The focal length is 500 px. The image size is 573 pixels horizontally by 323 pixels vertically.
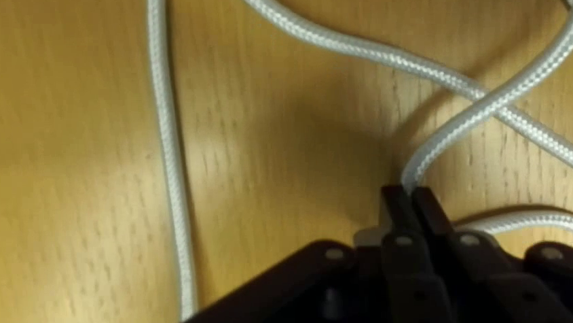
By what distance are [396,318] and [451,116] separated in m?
0.095

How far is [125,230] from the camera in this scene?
0.592 feet

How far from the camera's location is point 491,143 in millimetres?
169

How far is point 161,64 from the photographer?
0.527 ft

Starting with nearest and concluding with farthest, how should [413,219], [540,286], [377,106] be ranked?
[540,286] < [413,219] < [377,106]

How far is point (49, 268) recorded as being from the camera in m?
0.185

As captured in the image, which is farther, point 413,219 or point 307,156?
point 307,156

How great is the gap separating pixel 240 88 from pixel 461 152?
7.9cm

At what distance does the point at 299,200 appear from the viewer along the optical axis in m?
0.176

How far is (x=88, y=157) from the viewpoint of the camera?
173 mm

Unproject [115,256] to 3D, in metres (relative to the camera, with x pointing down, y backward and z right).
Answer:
(0.034, -0.183, -0.061)

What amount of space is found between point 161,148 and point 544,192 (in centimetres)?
13.6

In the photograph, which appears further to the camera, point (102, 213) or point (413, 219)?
point (102, 213)

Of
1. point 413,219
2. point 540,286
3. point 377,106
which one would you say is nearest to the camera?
point 540,286

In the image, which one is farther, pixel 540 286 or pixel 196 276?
pixel 196 276

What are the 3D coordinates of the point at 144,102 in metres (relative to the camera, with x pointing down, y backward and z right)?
(-0.020, -0.167, -0.046)

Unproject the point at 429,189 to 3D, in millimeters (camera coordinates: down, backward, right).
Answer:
(9, -162, 47)

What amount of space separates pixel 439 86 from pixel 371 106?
0.078 ft

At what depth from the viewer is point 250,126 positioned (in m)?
0.169

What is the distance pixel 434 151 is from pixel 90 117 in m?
0.114

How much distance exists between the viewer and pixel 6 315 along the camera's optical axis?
0.625 feet

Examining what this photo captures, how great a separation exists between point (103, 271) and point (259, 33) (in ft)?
0.335

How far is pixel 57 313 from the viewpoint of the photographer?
19.0 centimetres
